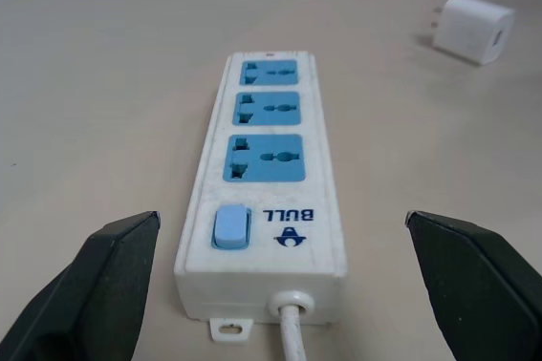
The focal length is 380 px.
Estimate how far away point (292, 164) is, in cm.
15.5
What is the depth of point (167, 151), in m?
0.235
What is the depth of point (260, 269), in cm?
11.8
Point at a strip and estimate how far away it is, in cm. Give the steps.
Pixel: (267, 196)
Edge pixels: (194, 184), (335, 188)
Span in pixels = √((335 − 194)² + (188 − 184)²) = 141 px
Physical span ≈ 5.5 cm
Distance from the camera = focal length × physical span / span in pixels = 380 × 5.5 / 141 = 14.8 cm
